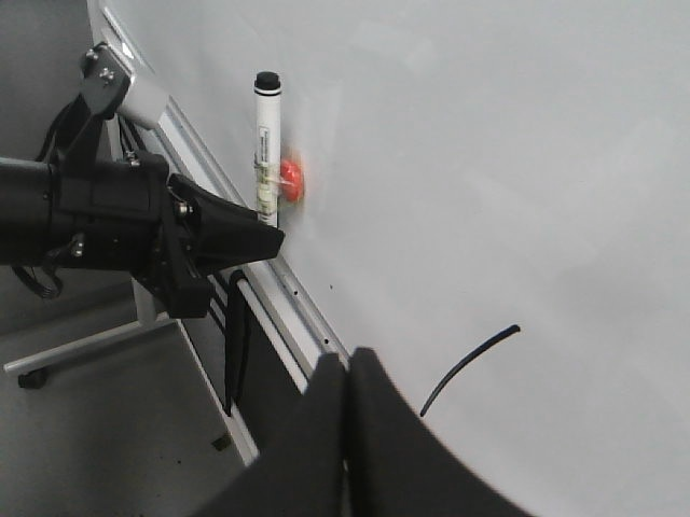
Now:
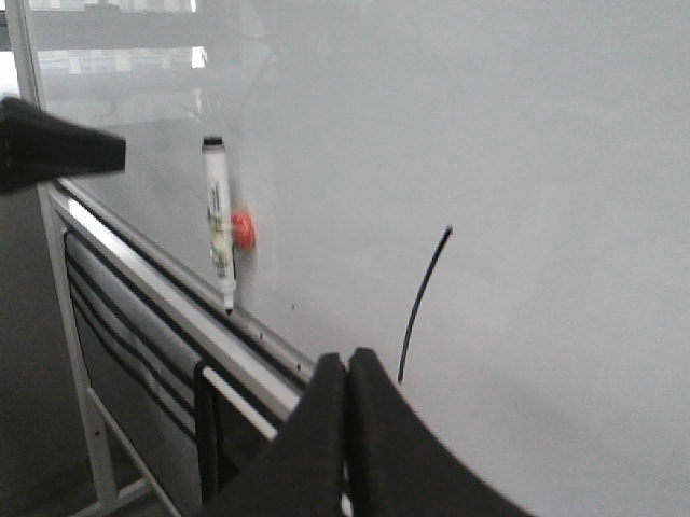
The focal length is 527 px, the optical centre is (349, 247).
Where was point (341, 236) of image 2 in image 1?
[397, 254]
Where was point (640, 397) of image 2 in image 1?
out of view
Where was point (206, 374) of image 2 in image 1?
[241, 286]
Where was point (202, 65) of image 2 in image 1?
out of view
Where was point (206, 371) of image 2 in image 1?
[241, 283]
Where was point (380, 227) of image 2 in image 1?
[443, 271]
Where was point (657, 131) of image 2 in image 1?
out of view
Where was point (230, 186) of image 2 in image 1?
[282, 134]
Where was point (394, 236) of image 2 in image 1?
[457, 289]
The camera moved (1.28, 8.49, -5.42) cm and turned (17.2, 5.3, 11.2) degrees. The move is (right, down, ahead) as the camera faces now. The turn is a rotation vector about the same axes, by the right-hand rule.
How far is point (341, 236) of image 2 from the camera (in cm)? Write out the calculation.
Same point in image 1: (397, 254)
Lens distortion: small
Corrected for the turn = (397, 254) rotated by (-17.2, -5.3, -11.2) degrees = (366, 411)
Parallax in y = 411 − 236 = 175 px
Pixels from centre = 411 − 247 = 164 px
Depth = (focal length × move down − pixels from centre × move ahead) / parallax = (527 × 8.49 − 164 × (-5.42)) / 175 = (4474.23 − (-888.88)) / 175 = 5363.11 / 175 = 30.6 cm
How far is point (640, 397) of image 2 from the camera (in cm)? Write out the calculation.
Same point in image 1: out of view, so can't triangulate
Depth by eye ≈ 20.3 cm
